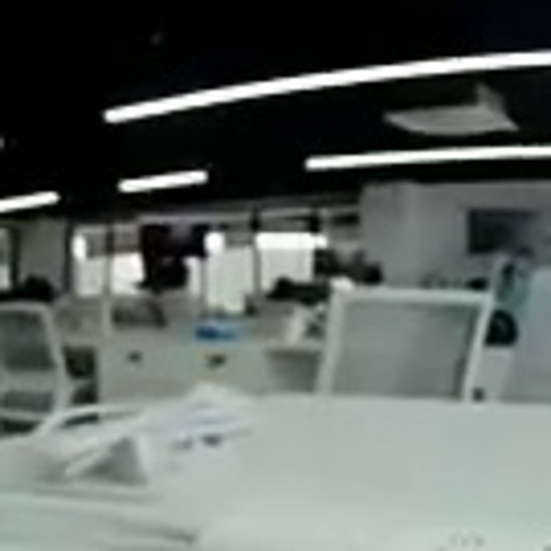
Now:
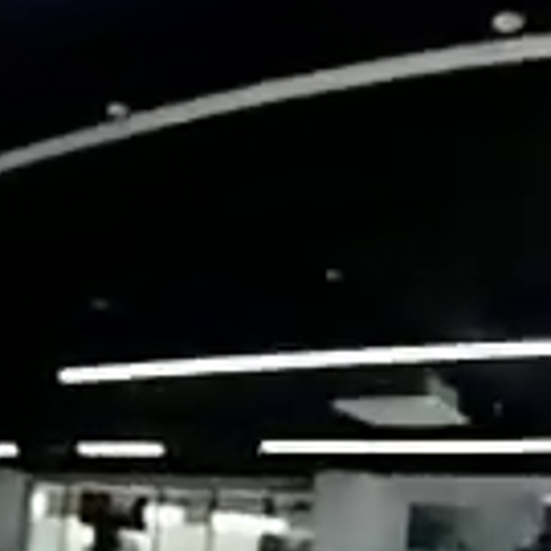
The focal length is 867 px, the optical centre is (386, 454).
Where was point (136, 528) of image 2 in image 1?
[198, 255]
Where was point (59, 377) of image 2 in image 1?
[104, 118]
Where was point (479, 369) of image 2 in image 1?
[532, 77]
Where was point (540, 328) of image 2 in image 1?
out of view
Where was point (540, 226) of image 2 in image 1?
out of view
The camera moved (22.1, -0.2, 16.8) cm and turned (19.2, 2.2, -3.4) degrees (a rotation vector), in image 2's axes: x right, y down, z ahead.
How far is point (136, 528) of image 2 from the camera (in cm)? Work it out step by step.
Match in image 1: (198, 255)
Lens distortion: too large to triangulate
Depth: about 460.9 cm
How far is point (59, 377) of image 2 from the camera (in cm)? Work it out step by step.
Match in image 1: (104, 118)
Lens distortion: too large to triangulate
Depth: about 487.3 cm
